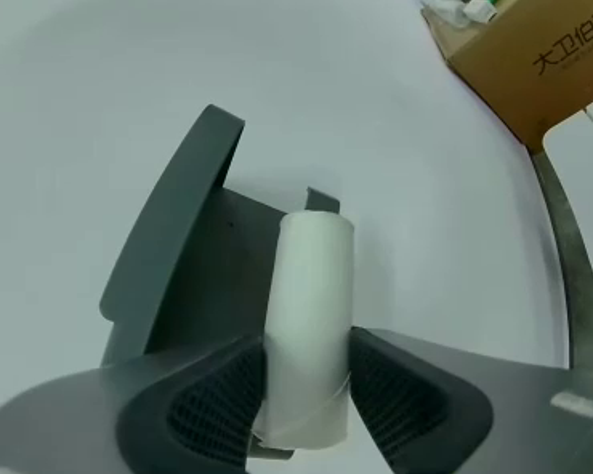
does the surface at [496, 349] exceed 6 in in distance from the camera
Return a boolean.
true
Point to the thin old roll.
[313, 295]
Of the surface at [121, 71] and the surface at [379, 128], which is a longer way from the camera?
the surface at [379, 128]
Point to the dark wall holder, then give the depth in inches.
[172, 236], 3.5 in
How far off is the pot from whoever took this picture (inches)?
no pot visible
